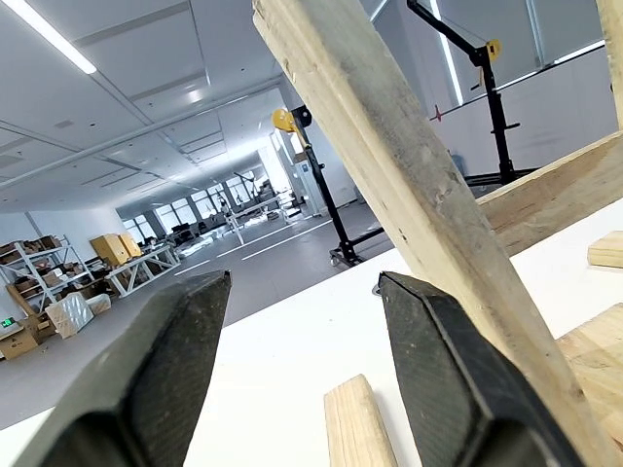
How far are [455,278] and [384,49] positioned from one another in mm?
73

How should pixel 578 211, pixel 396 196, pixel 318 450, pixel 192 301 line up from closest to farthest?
pixel 192 301
pixel 396 196
pixel 578 211
pixel 318 450

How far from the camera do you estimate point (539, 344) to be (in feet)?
0.33

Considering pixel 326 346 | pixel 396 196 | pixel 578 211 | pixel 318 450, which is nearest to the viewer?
pixel 396 196

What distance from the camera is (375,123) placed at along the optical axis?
0.08 meters

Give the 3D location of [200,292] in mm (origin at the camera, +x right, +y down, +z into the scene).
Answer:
(-29, 10, 76)

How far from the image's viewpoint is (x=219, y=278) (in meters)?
0.09

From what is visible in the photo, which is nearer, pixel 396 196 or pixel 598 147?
pixel 396 196

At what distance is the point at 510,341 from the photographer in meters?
0.10

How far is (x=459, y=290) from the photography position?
0.10m

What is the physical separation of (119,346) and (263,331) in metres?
0.38

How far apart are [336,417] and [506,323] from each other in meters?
0.16

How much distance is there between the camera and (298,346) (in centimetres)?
35.3

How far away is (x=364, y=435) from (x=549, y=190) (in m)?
0.17

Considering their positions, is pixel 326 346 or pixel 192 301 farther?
pixel 326 346

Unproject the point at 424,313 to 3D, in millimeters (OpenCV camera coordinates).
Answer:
(26, 13, 67)

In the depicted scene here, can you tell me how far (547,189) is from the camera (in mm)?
122

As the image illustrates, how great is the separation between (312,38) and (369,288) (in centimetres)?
36.4

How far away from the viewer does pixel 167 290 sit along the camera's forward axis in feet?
0.24

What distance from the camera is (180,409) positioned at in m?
0.07

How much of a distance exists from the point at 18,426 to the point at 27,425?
26mm

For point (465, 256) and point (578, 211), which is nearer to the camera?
point (465, 256)

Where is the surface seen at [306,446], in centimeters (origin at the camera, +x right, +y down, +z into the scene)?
(-0.4, 14.4, 22.4)
